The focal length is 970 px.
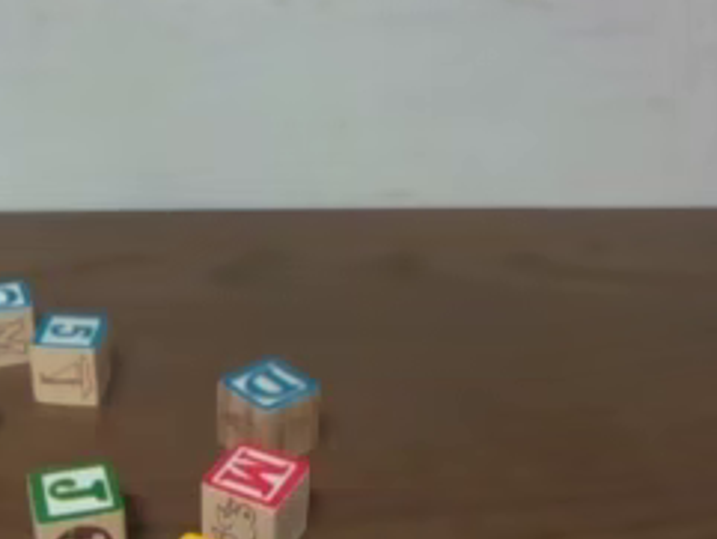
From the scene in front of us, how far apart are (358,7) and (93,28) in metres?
0.155

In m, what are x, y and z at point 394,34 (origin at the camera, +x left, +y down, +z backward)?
(-0.017, -0.137, -0.598)

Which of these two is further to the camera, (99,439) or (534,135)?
(534,135)

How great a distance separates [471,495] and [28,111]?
1.200 ft

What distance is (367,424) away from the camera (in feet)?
1.384

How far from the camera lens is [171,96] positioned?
59.3cm

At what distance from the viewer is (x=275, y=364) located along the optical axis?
0.401 metres

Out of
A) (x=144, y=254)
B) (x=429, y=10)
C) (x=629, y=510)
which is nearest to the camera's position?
(x=629, y=510)

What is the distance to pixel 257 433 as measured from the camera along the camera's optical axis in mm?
378

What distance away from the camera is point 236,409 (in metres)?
0.384

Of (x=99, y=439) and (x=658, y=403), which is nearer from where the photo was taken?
(x=99, y=439)

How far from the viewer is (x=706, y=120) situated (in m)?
0.651

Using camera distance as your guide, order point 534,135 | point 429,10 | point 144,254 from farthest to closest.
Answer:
point 534,135 > point 429,10 > point 144,254

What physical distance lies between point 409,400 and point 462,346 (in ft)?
0.194

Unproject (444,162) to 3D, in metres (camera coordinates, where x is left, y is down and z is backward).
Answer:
(-0.050, -0.066, -0.638)

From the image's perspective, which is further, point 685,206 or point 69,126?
point 685,206

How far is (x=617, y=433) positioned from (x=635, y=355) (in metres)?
0.069

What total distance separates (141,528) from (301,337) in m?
0.159

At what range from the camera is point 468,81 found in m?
0.618

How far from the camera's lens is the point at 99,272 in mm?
534

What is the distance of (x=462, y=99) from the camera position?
2.042 ft

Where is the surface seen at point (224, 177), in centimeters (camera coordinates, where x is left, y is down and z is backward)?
(8.7, -5.8, -62.0)

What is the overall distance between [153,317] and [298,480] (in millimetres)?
186
